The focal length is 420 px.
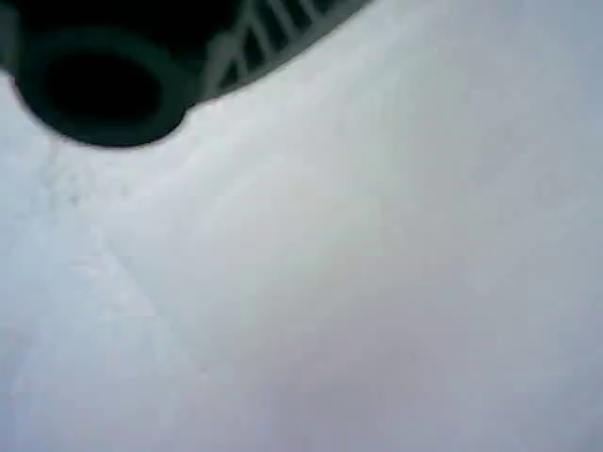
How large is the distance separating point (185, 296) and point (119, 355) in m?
0.06

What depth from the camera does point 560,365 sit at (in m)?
0.33

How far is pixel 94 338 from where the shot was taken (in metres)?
0.29

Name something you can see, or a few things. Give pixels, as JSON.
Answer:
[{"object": "black sleeve", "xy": [95, 94]}]

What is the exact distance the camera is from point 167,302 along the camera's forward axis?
301 millimetres

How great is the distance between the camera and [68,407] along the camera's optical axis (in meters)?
0.28

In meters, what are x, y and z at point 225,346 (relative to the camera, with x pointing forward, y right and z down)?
(0.301, -0.061, 0.085)

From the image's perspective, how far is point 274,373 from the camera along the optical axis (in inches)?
11.87

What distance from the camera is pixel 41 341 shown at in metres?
0.29

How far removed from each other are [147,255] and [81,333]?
67mm

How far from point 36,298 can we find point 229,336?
0.13 m

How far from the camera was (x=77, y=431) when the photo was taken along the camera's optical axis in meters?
0.28

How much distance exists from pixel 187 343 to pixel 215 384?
34 millimetres

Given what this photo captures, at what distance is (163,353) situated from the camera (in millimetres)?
295

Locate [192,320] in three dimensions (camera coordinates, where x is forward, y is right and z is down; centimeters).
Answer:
(30.1, -8.4, 6.7)
